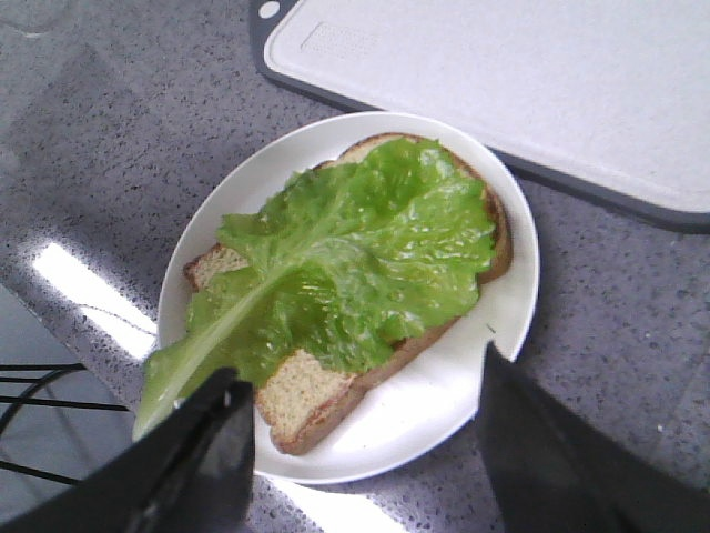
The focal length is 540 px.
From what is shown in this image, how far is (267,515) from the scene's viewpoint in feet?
0.758

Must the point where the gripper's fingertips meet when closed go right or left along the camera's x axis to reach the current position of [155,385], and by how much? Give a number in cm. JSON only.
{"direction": "left", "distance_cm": 7.9}

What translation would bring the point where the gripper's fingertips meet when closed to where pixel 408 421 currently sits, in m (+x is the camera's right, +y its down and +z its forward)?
(0.020, 0.037, 0.107)

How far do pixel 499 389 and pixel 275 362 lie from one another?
15.3 centimetres

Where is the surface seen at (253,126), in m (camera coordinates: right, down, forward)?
(-0.063, -0.082, 0.350)

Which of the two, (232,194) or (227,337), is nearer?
(227,337)

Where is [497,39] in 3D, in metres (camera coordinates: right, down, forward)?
(0.081, -0.119, 0.305)

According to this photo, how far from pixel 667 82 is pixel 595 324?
123 millimetres

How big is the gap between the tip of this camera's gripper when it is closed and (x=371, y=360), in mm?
100

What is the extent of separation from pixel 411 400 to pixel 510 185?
0.102m

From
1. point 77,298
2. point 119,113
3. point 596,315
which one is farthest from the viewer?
point 119,113

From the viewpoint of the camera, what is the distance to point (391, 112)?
280 mm

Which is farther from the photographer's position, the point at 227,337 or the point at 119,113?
the point at 119,113

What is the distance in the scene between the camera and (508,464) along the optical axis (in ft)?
0.315

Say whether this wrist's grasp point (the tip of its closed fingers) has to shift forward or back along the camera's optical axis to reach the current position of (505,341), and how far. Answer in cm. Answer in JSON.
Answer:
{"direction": "forward", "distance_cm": 9.9}

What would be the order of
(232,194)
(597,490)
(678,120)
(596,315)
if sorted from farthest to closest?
1. (232,194)
2. (678,120)
3. (596,315)
4. (597,490)

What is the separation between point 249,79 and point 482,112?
0.169 metres

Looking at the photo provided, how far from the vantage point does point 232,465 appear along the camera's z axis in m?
0.100

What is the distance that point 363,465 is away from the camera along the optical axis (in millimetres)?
213

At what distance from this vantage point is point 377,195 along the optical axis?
0.246 m

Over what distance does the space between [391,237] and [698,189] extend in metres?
0.128

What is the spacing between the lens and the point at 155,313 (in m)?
0.305

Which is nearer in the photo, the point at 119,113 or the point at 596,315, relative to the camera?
the point at 596,315

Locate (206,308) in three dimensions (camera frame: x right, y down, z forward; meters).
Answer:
(-0.065, 0.025, 0.247)

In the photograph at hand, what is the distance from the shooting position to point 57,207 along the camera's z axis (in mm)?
377

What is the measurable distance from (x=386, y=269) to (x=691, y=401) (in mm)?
122

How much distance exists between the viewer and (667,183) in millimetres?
233
